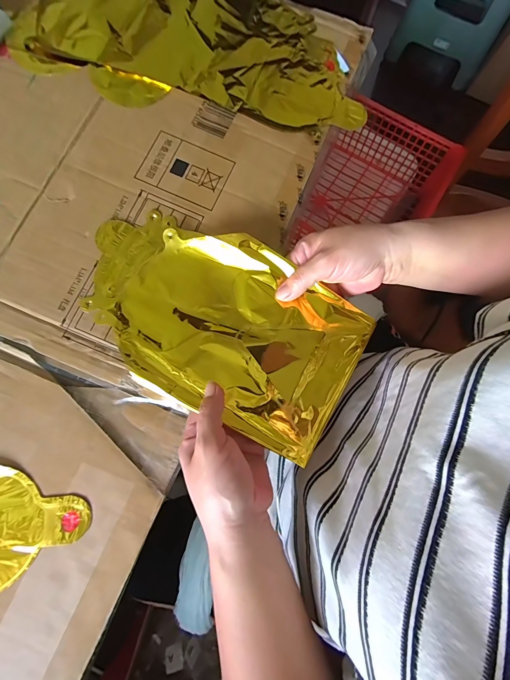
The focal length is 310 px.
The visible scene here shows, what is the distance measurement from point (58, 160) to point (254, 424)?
1.123 feet

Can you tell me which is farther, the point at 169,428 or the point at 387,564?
the point at 169,428

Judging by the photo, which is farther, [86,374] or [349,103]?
[349,103]

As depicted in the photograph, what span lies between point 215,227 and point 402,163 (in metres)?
0.683

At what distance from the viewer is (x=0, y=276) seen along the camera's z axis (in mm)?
305

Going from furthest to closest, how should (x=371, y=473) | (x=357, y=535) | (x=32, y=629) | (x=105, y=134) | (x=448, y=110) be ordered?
(x=448, y=110) > (x=105, y=134) > (x=32, y=629) > (x=371, y=473) > (x=357, y=535)

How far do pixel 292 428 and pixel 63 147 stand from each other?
376mm

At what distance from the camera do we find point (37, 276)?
0.307 metres

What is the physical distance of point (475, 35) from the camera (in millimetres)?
1241

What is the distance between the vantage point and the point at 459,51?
51.50 inches

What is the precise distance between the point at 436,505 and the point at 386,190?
32.61 inches

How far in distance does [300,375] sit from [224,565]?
15.5cm

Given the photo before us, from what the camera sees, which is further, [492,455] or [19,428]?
[19,428]

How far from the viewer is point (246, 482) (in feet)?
0.765

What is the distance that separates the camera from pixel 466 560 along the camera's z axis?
0.477ft

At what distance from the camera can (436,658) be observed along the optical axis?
12.9 centimetres

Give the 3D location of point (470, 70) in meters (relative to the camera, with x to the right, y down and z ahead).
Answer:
(0.946, -1.181, 1.362)

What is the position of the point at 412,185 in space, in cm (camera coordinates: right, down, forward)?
(40.6, -39.8, 80.1)

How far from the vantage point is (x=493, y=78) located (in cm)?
135.8

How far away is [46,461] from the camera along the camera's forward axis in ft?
0.912

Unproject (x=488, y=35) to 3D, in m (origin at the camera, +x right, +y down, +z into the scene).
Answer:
(0.934, -1.217, 1.240)

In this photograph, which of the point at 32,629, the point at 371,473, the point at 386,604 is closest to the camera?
the point at 386,604

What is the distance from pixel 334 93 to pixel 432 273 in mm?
251
